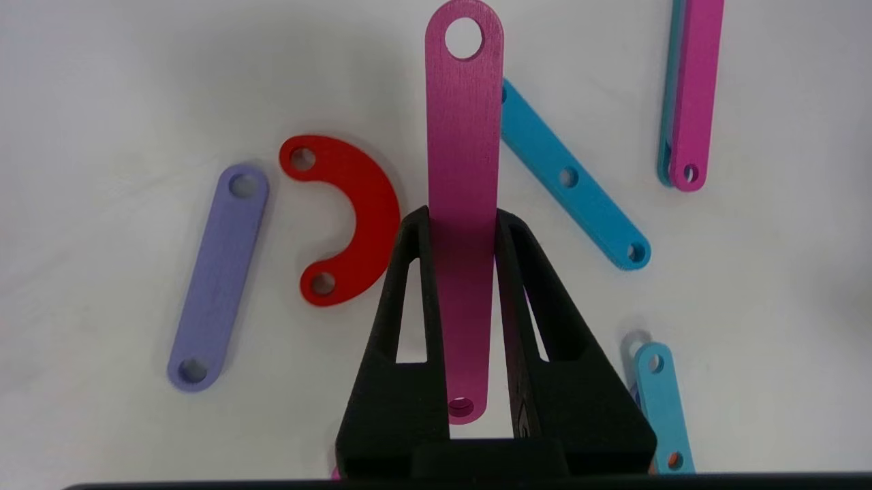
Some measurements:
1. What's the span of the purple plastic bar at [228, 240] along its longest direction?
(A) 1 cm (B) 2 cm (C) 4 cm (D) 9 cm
(D) 9 cm
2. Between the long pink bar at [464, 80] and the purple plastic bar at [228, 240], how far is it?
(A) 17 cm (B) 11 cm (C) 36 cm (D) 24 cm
(B) 11 cm
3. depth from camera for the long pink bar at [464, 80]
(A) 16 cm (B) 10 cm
(B) 10 cm
